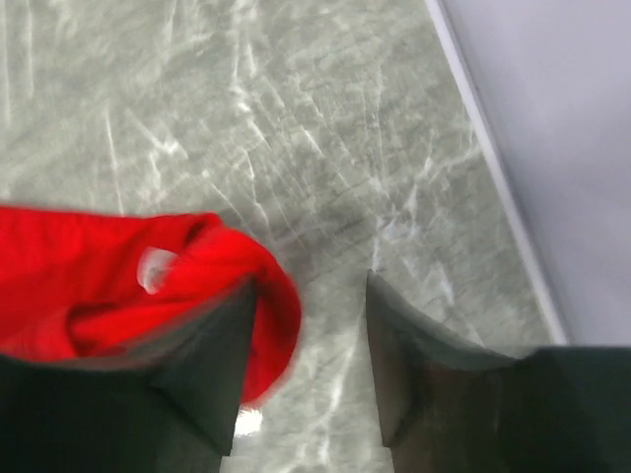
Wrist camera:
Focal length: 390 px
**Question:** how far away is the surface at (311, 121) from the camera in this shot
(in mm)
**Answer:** 272 millimeters

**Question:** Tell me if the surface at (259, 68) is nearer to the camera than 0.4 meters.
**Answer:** yes

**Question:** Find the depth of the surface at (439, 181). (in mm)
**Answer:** 273 millimeters

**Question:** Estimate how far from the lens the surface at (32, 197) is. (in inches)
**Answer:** 10.5 inches

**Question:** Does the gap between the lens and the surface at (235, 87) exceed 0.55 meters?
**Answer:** no

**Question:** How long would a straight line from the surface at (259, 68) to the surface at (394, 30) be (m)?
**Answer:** 0.100 meters

